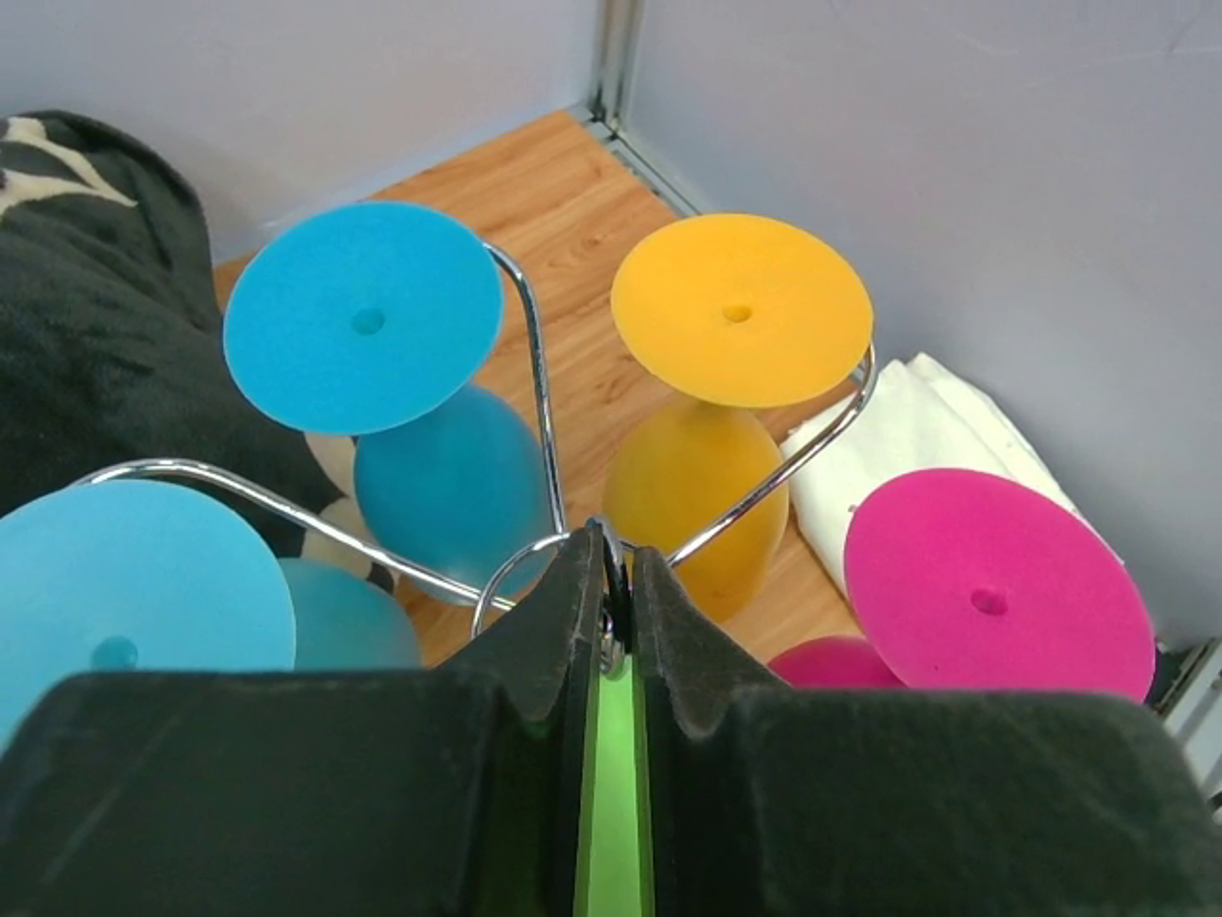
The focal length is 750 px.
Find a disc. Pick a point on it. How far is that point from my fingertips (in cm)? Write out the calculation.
Where the fingertips would meet: pixel (619, 558), depth ~ 14.9 cm
Disc: pixel (736, 306), depth ~ 21.6 cm
Forward = object depth - fingertip depth = 21.6 - 14.9 = 6.7 cm
Right of the fingertips ~ 3.4 cm
Down from the fingertips ~ -6.4 cm
Total distance = sqrt(forward**2 + right**2 + down**2) = sqrt(6.7**2 + 3.4**2 + (-6.4)**2) = 9.9 cm
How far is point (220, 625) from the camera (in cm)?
15.7
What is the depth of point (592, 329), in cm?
62.1
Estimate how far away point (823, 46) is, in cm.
55.6
